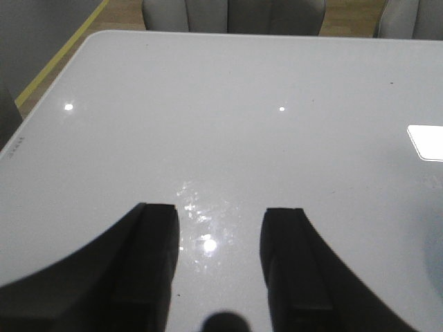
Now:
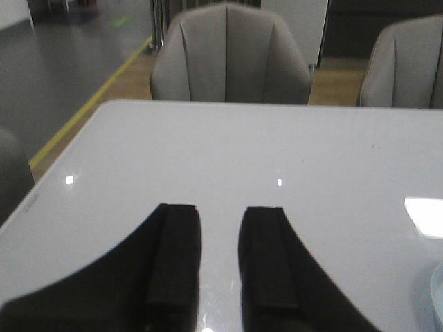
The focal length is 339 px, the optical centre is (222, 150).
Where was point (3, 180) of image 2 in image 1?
out of view
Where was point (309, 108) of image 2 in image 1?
[321, 41]
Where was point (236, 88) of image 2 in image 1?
[239, 14]
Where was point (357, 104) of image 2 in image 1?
[374, 35]
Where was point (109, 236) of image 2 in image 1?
[100, 185]
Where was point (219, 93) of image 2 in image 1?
[221, 20]
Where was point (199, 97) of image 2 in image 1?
[198, 26]
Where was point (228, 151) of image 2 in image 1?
[230, 91]
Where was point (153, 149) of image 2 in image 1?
[147, 88]
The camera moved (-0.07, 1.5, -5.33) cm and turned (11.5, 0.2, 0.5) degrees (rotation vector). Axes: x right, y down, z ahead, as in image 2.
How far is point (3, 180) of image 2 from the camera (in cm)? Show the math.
Match in image 1: out of view, so can't triangulate
Depth ≈ 68.6 cm
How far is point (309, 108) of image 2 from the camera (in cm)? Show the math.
Match in image 1: (321, 41)
Lens distortion: small
With the camera's turn undone = (321, 41) rotated by (-11.5, -0.2, -0.5) degrees = (315, 112)
Parallax in x = 315 − 309 = 6 px, too small to triangulate
Depth ≈ 84.1 cm
